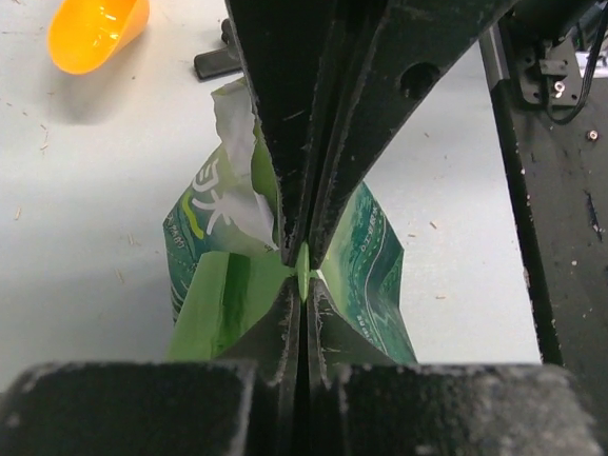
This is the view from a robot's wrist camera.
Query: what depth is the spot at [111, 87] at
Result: roughly 35.8 cm
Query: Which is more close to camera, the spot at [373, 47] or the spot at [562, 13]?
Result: the spot at [373, 47]
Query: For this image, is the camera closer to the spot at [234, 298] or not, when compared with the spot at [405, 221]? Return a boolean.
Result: true
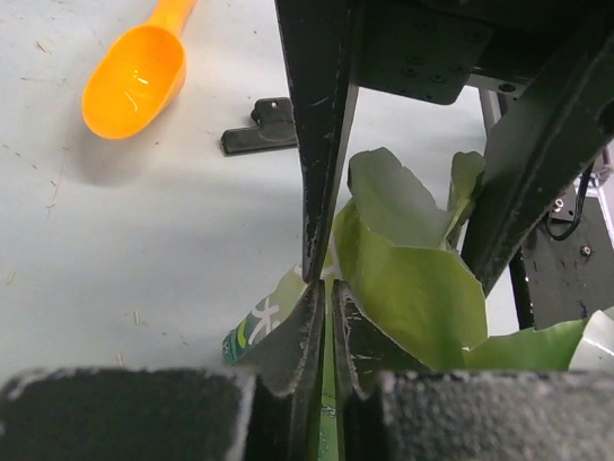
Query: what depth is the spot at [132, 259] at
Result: roughly 32.8 cm
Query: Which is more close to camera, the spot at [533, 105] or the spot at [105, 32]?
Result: the spot at [533, 105]
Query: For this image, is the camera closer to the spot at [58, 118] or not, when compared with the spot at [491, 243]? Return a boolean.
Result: false
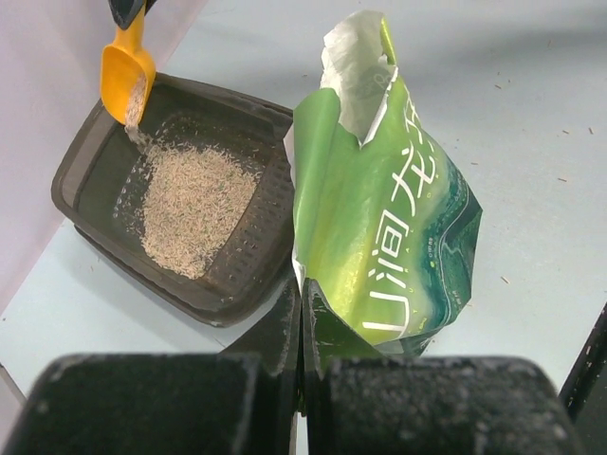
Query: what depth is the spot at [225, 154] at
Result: roughly 49.9 cm
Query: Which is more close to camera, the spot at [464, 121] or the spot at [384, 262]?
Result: the spot at [384, 262]
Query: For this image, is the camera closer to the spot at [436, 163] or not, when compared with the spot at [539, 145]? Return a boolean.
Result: true
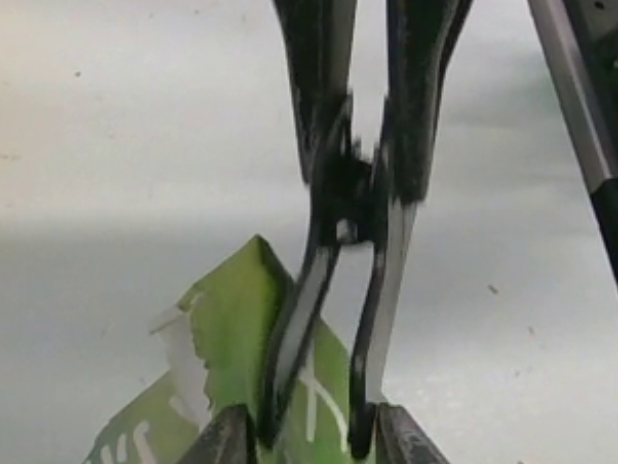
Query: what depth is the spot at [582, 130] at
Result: roughly 45.7 cm
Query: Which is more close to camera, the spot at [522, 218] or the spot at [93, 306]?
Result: the spot at [93, 306]
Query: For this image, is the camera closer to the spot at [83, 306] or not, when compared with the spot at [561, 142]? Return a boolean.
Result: true
